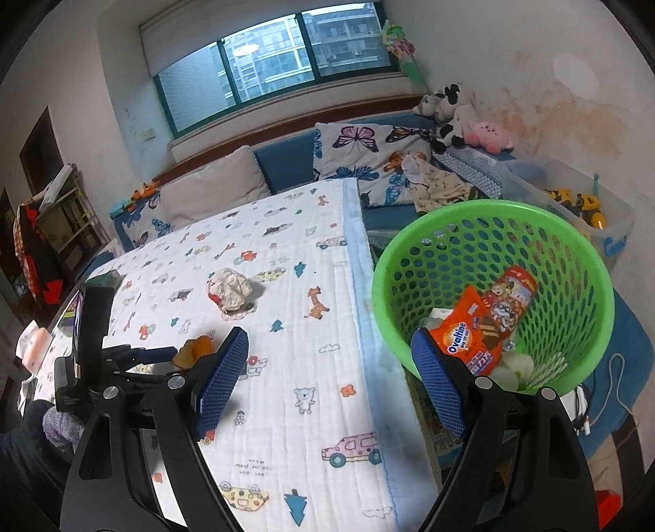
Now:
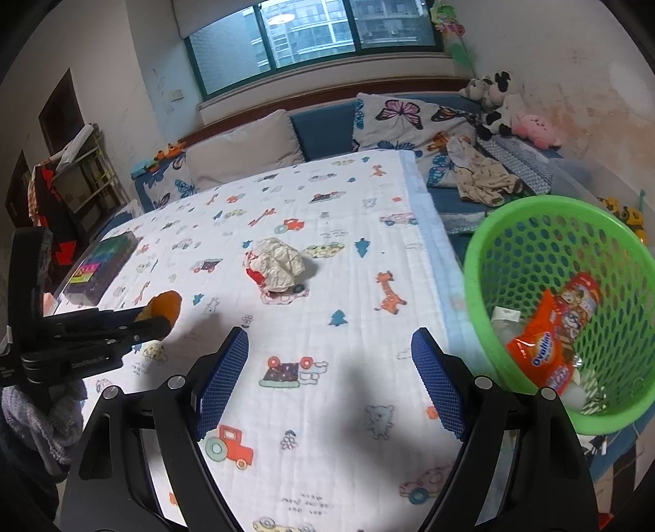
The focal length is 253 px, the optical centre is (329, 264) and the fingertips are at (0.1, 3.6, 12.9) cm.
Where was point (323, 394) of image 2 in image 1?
[263, 382]
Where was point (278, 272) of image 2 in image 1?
[230, 294]
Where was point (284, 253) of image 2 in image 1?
[234, 279]
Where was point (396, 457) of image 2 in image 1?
[317, 427]
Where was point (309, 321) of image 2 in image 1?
[256, 330]
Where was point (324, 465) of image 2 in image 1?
[264, 435]
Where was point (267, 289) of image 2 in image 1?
[224, 308]
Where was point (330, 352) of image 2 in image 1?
[270, 351]
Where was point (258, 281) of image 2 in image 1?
[217, 303]
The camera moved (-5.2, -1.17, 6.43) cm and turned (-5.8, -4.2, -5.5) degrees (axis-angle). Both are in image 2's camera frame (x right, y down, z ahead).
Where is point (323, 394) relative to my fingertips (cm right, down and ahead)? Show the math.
In image 1: (263, 382)
Lens distortion: significant, but it mostly cancels in the depth
With the camera's turn undone = (263, 382) rotated by (5.8, 4.2, 5.5) degrees = (275, 345)
Shift in y = 345 - 394 = -49 px
Pixels from centre = 345 - 264 = 81 px
Depth = (focal length · move down - pixels from centre · move ahead) / shift = (253 · (-1.17) - 81 · 6.43) / (-49) = (-296.01 - 520.83) / (-49) = -816.84 / (-49) = 16.7 cm
Right of the camera ≈ -0.5 cm
Down from the camera ≈ 9.5 cm
Offset = (right, down, depth) - fingertips = (-0.5, 9.5, 16.7) - (0.1, 3.6, 12.9) = (-0.6, 5.9, 3.8) cm
Between the fingers? no
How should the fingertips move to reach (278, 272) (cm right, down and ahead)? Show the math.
In image 1: (230, 294)
Lens distortion: too large to triangulate
Depth by eye ≈ 23.8 cm
Right of the camera = (x - centre x) · depth / focal length = (278 - 329) · 23.8 / 253 = -4.8 cm
Down from the camera = (y - centre y) · depth / focal length = (272 - 264) · 23.8 / 253 = 0.8 cm
Offset = (right, down, depth) - fingertips = (-4.8, 0.8, 23.8) - (0.1, 3.6, 12.9) = (-4.9, -2.8, 10.9) cm
Between the fingers? no
